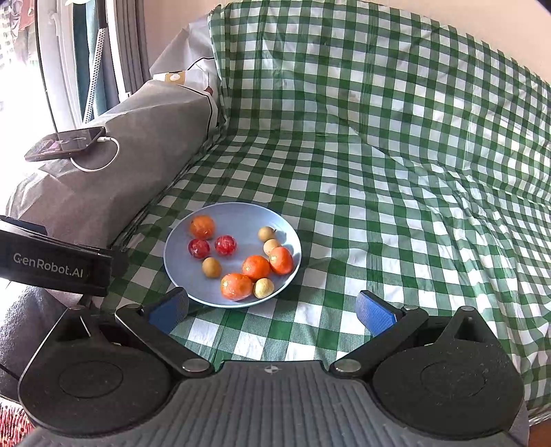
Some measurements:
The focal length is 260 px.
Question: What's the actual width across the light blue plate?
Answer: 19.4 centimetres

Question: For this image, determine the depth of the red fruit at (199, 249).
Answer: 35.2 centimetres

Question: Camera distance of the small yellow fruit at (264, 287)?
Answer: 31.2 centimetres

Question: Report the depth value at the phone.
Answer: 29.2 centimetres

